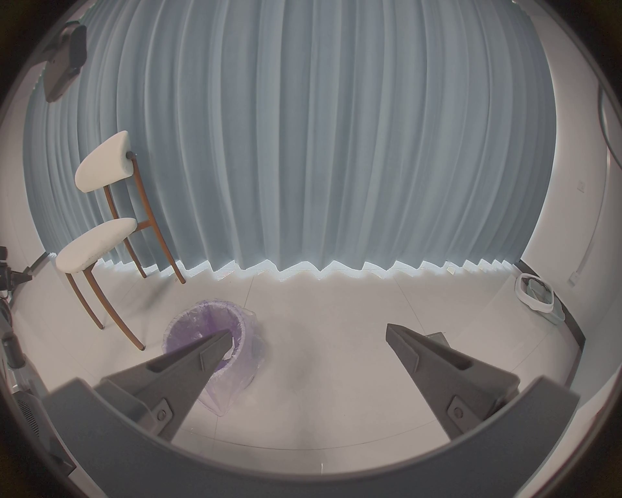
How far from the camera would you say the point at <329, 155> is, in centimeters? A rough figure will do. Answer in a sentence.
In this image, the depth of the point at <329, 155> is roughly 59 cm.
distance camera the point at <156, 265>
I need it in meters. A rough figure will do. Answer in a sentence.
The distance from the camera to the point at <156, 265> is 0.82 m.
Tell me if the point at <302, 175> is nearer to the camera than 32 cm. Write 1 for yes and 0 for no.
0
